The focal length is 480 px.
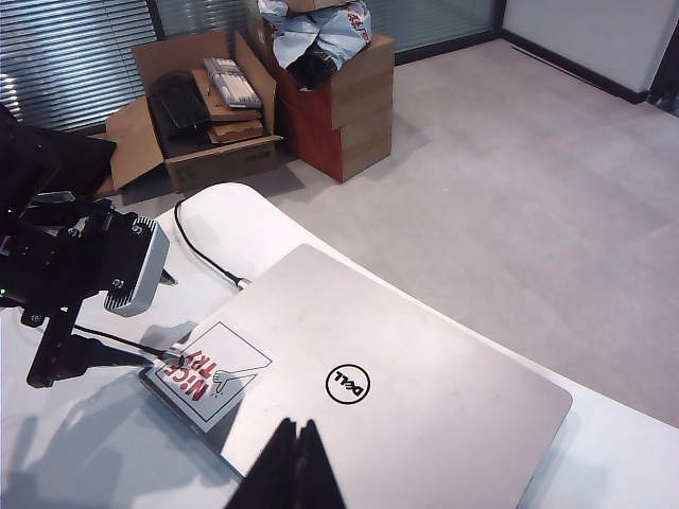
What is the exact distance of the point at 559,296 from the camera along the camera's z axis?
141.7 cm

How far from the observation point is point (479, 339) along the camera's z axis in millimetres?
473

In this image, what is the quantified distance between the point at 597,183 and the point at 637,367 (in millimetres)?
806

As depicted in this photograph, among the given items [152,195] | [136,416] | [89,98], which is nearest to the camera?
[136,416]

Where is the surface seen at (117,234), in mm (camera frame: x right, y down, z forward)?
(-181, -14, 383)

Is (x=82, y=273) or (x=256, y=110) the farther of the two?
(x=256, y=110)

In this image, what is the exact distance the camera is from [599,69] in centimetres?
235.7

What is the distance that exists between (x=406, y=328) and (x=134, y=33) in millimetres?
1996

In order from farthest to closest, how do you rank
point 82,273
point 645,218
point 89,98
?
point 89,98
point 645,218
point 82,273

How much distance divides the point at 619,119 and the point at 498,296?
126.0 cm

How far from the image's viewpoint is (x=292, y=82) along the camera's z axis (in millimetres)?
1736

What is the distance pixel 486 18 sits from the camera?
2.77 metres

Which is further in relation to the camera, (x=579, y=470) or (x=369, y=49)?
(x=369, y=49)

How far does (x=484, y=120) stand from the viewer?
217.1 cm

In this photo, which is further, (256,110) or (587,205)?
(256,110)

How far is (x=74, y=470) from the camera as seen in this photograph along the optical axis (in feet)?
1.34

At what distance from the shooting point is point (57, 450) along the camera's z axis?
1.380ft

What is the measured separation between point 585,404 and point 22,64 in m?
2.17

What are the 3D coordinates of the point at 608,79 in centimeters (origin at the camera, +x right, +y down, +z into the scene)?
(125.5, -83.2, 231.5)

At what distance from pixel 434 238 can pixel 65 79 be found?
1.58 m

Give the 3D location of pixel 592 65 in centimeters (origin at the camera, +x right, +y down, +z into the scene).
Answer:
(121.3, -92.4, 238.3)

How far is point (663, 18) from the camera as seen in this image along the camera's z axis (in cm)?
200.2

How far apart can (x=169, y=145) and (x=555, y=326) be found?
4.772ft
